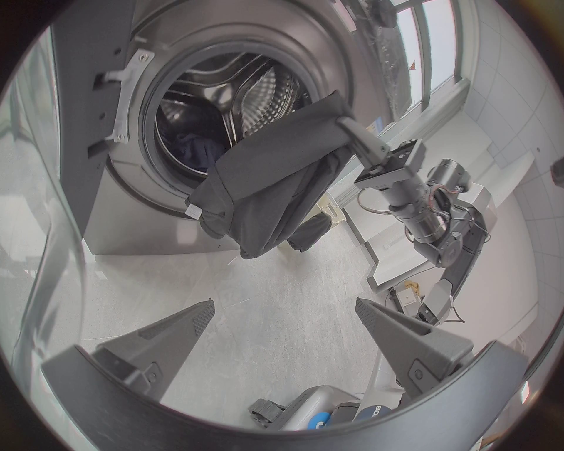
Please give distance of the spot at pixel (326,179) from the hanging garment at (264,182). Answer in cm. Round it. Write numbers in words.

eight centimetres

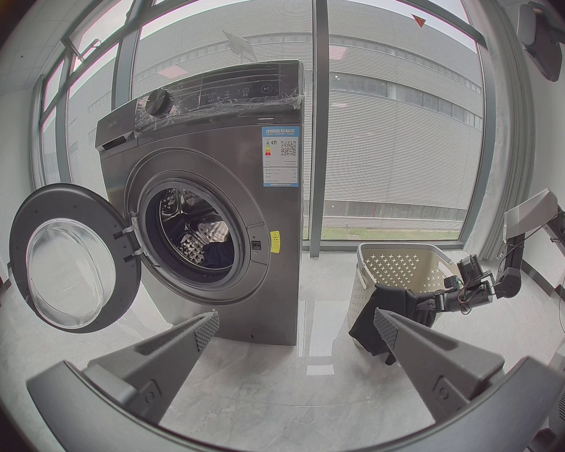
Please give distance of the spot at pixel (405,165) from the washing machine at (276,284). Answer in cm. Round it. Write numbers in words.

one hundred seventeen centimetres

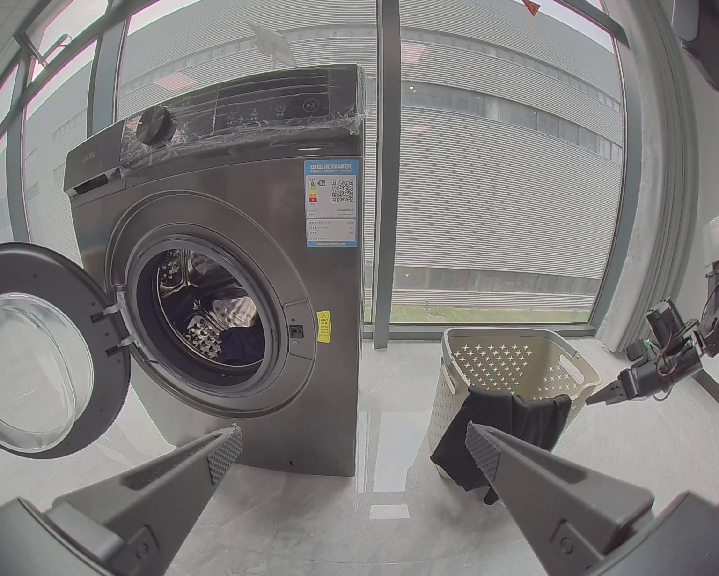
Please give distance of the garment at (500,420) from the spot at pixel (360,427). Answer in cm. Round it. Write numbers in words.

forty-seven centimetres

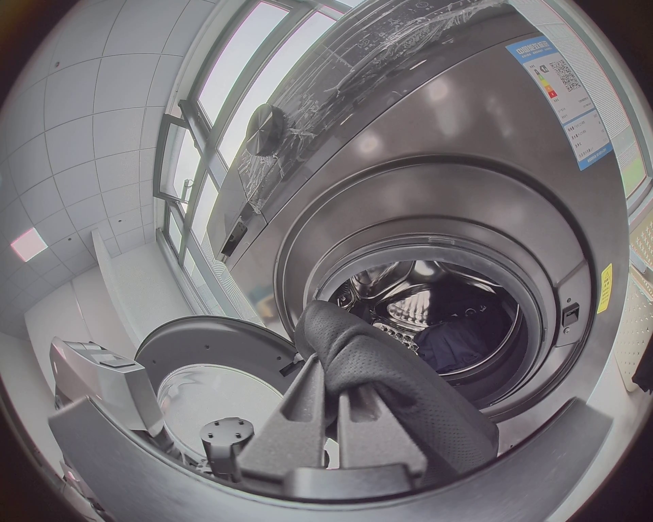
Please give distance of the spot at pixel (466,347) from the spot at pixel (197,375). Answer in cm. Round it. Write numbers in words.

fifty-two centimetres

